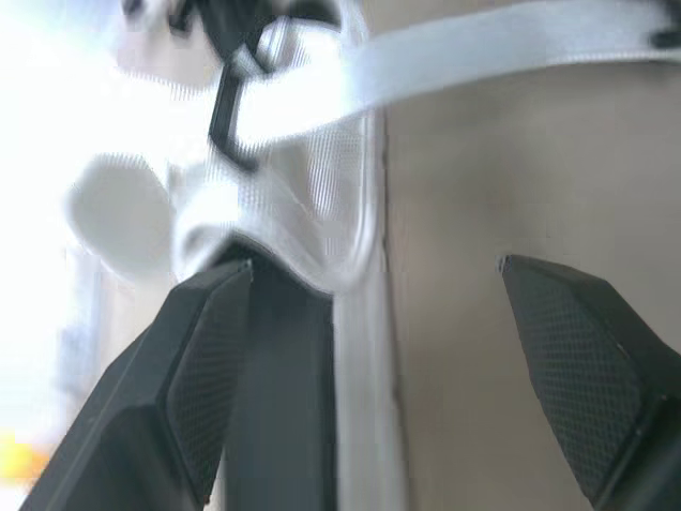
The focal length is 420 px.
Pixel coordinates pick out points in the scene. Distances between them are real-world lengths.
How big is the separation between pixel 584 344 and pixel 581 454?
19mm

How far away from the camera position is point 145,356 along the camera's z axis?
2.42 inches

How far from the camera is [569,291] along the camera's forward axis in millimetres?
74

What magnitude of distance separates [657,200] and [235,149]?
9.9 cm

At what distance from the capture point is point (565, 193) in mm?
106

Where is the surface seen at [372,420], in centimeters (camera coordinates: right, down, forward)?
(1.0, 5.2, 13.2)

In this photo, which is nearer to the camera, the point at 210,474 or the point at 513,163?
the point at 210,474

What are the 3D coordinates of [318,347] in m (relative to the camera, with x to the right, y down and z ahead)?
(-0.007, 0.029, 0.134)

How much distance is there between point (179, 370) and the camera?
0.061 m

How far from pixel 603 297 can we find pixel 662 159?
0.044m

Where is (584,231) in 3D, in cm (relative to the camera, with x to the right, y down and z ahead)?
(5.8, -0.6, 10.0)

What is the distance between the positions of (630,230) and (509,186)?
0.111 ft

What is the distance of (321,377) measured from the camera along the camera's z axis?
132 mm

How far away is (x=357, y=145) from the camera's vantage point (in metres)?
0.151

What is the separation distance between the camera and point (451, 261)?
0.128 meters

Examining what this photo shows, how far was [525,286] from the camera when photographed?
0.094 m

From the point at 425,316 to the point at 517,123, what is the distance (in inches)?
2.44

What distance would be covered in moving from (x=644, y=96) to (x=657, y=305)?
0.165 ft

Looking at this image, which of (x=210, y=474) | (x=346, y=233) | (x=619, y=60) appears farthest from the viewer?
(x=346, y=233)

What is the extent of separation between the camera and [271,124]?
0.109m

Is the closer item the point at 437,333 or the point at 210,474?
the point at 210,474

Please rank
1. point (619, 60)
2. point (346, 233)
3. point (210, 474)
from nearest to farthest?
point (210, 474) → point (619, 60) → point (346, 233)

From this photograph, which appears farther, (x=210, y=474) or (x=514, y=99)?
(x=514, y=99)
